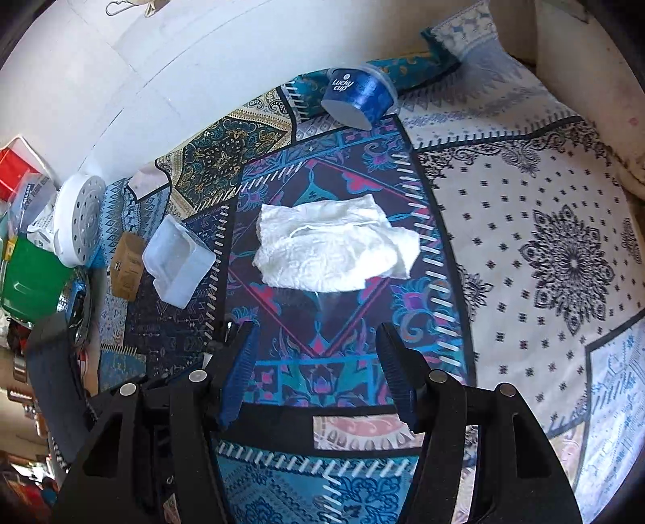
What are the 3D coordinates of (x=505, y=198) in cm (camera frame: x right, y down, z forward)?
(15.3, -5.4, 15.1)

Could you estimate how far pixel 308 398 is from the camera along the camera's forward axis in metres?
0.158

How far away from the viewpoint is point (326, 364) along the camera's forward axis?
163mm

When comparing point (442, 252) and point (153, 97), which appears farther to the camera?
point (153, 97)

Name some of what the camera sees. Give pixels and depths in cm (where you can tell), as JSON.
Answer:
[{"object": "perforated white disc", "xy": [79, 219]}, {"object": "green container", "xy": [30, 277]}, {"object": "blue cup", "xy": [358, 94], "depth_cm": 18.8}, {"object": "crumpled white tissue", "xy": [331, 246], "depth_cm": 13.3}]

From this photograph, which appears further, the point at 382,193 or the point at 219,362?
the point at 382,193

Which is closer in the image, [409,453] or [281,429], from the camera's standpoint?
[409,453]

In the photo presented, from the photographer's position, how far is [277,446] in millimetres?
151

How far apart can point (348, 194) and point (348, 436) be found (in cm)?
19.1

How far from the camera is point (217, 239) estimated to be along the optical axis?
0.257 metres

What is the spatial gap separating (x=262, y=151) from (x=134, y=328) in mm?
297

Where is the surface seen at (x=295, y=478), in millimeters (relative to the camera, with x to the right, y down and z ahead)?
(-14, 158, 135)

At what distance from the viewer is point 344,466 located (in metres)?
0.128

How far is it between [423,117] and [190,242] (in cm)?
27.8

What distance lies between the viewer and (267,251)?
0.139 metres

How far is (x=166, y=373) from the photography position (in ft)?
0.720

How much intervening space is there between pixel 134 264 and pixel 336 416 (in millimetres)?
325

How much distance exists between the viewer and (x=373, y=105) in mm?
197
